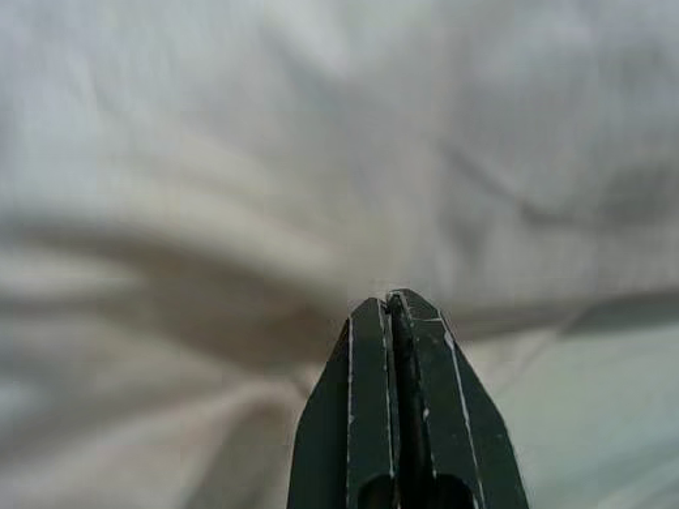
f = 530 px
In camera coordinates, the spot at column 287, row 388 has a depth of 12.3 cm.
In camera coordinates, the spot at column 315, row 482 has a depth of 6.5 cm.
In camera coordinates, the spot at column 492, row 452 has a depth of 6.8 cm.
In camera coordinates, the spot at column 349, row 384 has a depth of 7.6 cm.
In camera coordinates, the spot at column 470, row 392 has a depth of 7.5 cm.
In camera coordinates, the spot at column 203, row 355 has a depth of 11.1 cm.
